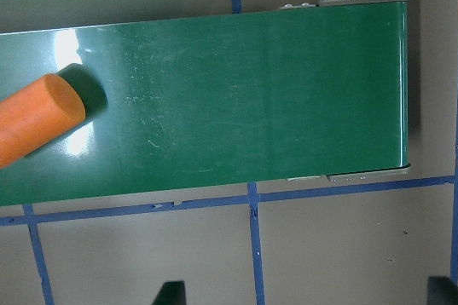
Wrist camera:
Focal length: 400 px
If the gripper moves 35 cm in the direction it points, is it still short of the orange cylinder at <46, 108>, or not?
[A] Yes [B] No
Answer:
B
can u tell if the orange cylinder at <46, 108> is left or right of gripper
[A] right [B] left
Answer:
B
